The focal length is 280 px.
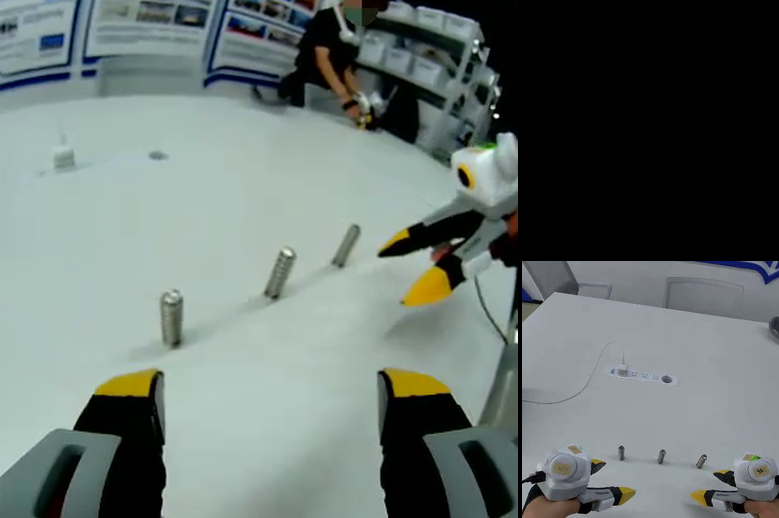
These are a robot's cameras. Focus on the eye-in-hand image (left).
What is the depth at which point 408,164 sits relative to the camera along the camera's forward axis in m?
0.943

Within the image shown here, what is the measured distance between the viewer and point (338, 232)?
0.398m

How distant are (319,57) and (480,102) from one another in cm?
254.3

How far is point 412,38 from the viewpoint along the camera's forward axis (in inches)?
72.34

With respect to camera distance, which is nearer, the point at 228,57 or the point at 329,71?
the point at 329,71

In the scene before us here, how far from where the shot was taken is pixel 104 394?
3.02 inches

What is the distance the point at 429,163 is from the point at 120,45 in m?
2.119

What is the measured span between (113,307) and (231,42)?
2.391 meters

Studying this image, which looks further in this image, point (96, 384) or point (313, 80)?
point (313, 80)

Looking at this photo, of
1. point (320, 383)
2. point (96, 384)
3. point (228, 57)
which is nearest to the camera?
point (96, 384)

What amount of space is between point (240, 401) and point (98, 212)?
10.67 inches

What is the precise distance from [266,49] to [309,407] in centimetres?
266.4

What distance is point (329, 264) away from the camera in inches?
13.22

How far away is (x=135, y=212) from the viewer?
12.63 inches

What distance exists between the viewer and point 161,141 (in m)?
0.507

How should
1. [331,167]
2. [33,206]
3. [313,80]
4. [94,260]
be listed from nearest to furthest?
[94,260], [33,206], [331,167], [313,80]

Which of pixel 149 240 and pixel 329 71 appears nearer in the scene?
pixel 149 240

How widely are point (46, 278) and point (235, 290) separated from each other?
19.1 centimetres

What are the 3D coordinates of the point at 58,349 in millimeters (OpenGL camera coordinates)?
(-159, -74, -170)

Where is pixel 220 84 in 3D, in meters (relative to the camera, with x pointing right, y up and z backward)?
(-0.337, 1.487, -2.038)

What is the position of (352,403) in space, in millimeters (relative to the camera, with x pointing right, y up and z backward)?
(76, -121, -201)

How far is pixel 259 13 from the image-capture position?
1.661m

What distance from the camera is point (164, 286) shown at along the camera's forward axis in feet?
0.819
